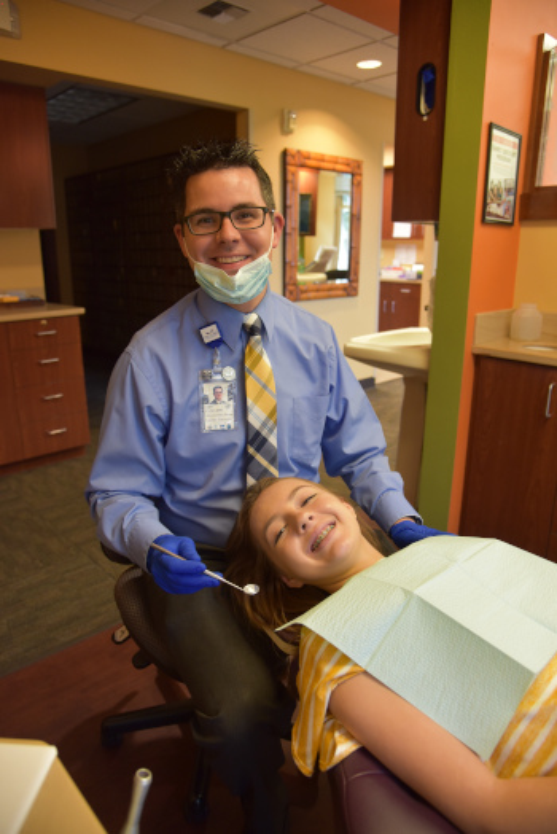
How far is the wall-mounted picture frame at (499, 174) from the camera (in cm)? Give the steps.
Endpoints: (505, 128), (498, 224)
Physical size ≈ 37.2 cm
Size in the image = sqrt((505 - 498)^2 + (224 - 128)^2) = 96 px
Focal length ≈ 570 px
Distance = focal length * physical size / size in the image = 570 * 37.2 / 96 = 220.9 cm
